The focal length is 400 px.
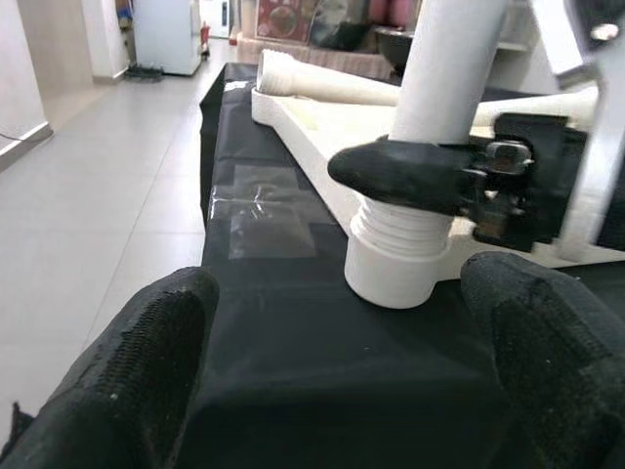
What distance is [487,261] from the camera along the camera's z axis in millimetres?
94

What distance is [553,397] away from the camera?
0.216 feet

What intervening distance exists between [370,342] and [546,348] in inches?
6.07

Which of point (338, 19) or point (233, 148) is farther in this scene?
point (338, 19)

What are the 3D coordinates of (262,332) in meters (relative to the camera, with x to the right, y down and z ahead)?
(-0.027, 0.053, 0.215)

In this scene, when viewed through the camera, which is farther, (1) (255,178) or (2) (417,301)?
(1) (255,178)

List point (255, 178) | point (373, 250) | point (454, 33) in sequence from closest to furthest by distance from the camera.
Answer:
point (454, 33), point (373, 250), point (255, 178)

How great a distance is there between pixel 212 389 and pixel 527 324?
0.511 ft

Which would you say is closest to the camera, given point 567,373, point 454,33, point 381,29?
point 567,373

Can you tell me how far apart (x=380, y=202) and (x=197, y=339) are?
0.145 metres

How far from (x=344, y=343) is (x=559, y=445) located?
154 millimetres

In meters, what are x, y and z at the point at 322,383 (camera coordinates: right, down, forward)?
(0.006, 0.073, 0.195)

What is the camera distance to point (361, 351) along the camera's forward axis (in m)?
0.211

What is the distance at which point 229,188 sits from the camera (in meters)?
0.359

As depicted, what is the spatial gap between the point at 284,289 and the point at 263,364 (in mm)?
58

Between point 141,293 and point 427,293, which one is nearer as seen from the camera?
point 141,293

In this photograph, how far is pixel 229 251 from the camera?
0.899ft

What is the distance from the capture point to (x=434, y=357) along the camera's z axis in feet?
0.698

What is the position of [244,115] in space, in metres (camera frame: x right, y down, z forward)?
(-0.089, -0.161, 0.529)

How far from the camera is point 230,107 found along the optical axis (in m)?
0.550

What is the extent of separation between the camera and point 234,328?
0.216m

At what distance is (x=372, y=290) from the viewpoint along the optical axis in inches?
9.45

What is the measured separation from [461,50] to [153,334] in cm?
17.3
